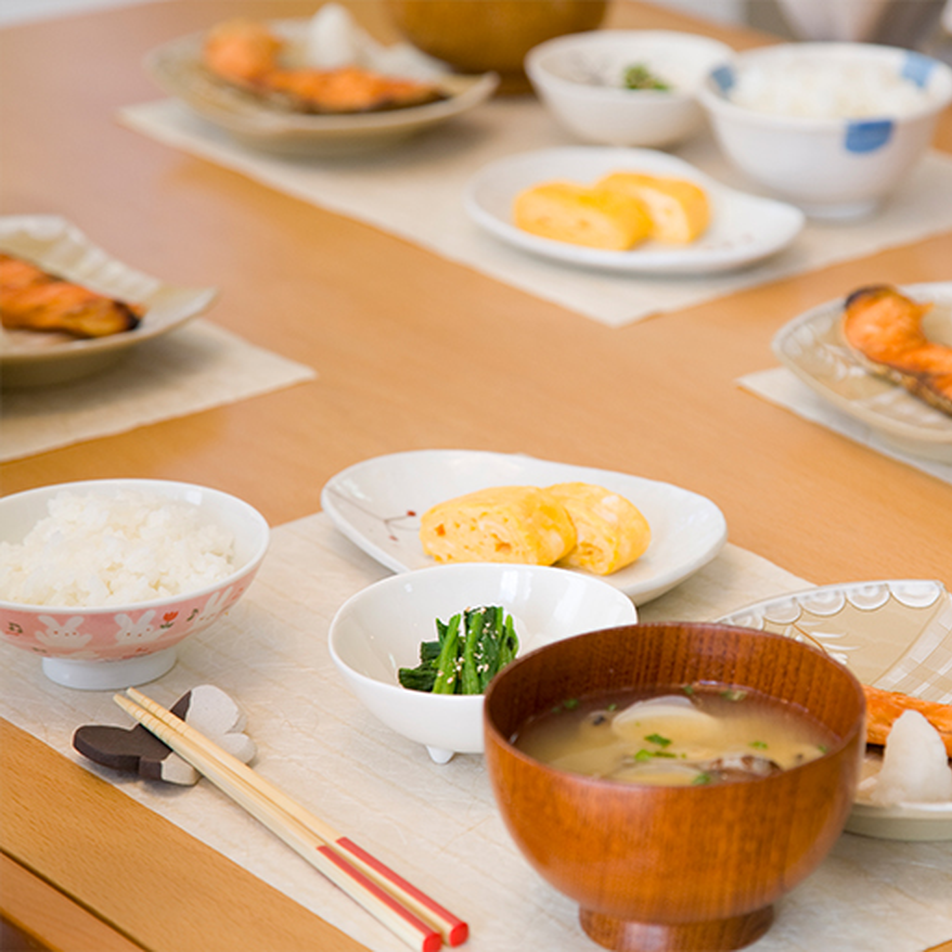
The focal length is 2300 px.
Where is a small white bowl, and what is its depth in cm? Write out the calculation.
Position in the image: (442, 596)
Edges: (346, 678), (609, 585)
Apparent span = √((609 − 346)² + (678 − 585)²) = 279 px
Actual span ≈ 9.6 cm
Distance from the camera = focal length × actual span ÷ apparent span = 2300 × 9.6 ÷ 279 = 79.1 cm
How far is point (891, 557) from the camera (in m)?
0.907
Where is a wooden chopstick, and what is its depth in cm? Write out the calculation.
Position in the image: (321, 830)
Edges: (128, 689), (466, 934)
Apparent span = √((466 − 128)² + (934 − 689)²) = 417 px
Actual span ≈ 12.9 cm
Distance from the camera = focal length × actual span ÷ apparent span = 2300 × 12.9 ÷ 417 = 71.2 cm
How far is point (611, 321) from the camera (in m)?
1.130
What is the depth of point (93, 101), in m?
1.451
